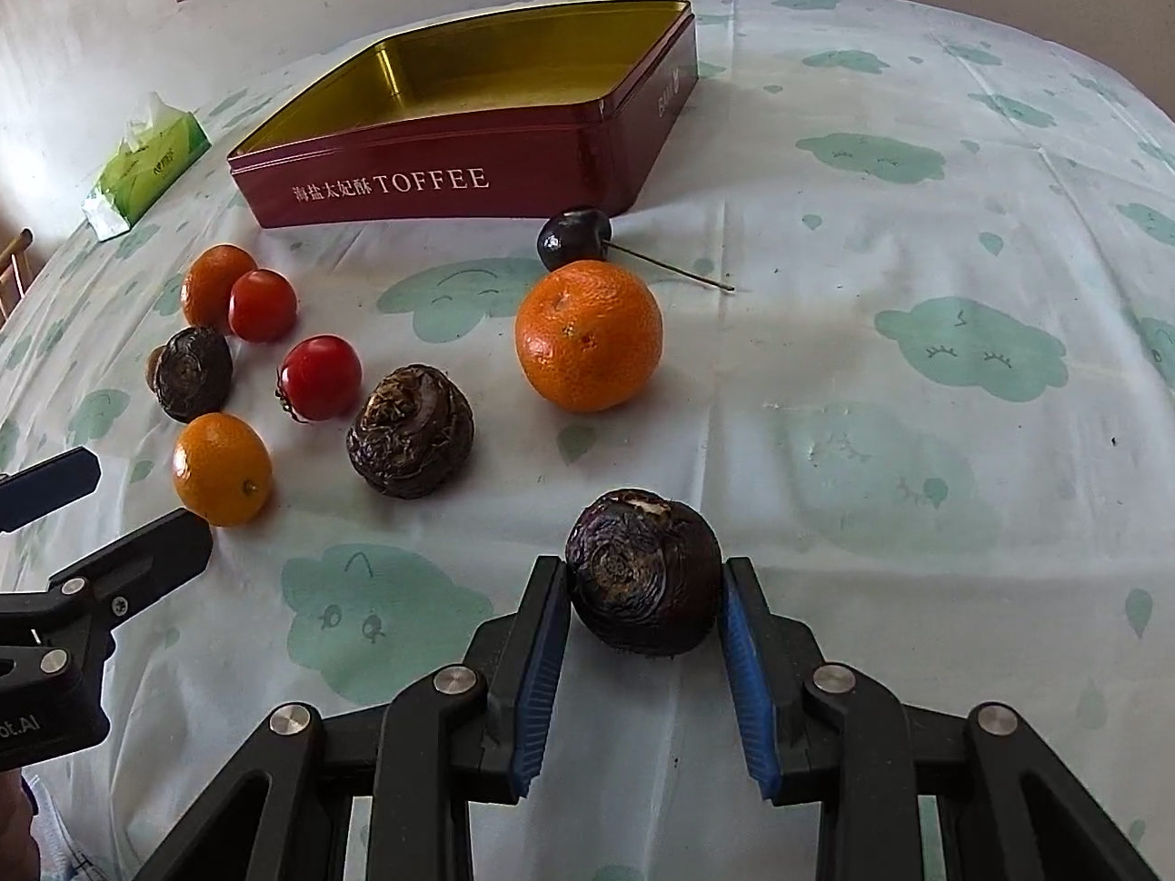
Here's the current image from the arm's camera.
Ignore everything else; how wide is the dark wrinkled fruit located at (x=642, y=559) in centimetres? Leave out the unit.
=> 3.0
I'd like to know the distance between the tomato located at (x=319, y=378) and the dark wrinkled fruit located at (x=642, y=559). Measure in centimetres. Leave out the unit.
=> 12.1
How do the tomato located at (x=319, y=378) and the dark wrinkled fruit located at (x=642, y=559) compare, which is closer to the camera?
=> dark wrinkled fruit
